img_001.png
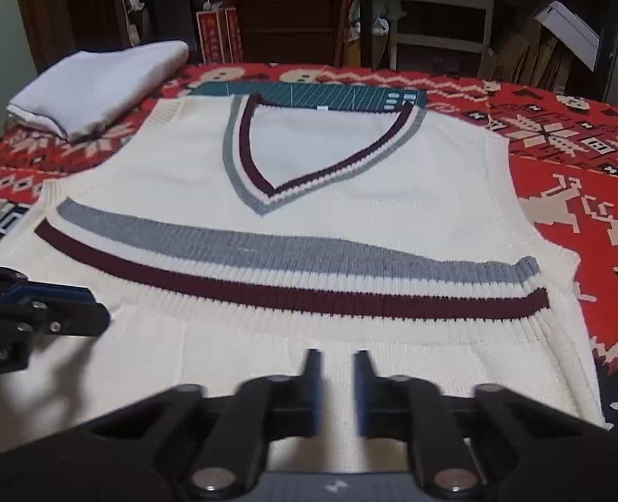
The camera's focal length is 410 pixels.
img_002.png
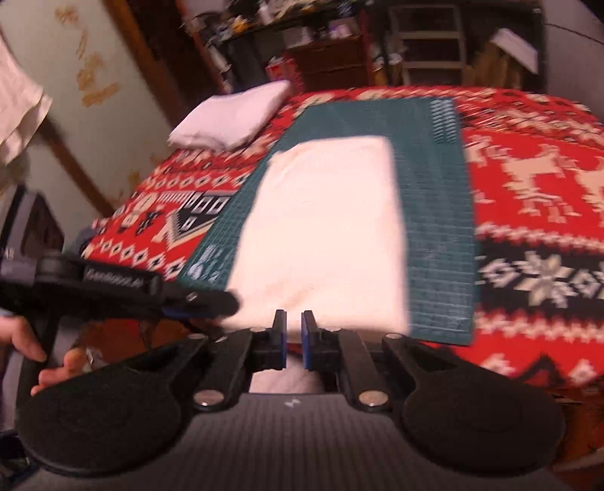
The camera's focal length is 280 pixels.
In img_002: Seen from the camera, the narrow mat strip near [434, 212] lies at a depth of 25.6 cm.
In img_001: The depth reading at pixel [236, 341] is 20.7 cm.
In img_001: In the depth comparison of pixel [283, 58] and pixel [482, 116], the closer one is pixel [482, 116].
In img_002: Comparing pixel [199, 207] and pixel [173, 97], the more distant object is pixel [173, 97].
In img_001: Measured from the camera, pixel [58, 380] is 19.4 cm away.
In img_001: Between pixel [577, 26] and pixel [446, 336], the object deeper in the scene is pixel [577, 26].
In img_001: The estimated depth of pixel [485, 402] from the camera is 7.7 cm.
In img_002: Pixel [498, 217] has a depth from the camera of 22.3 cm.
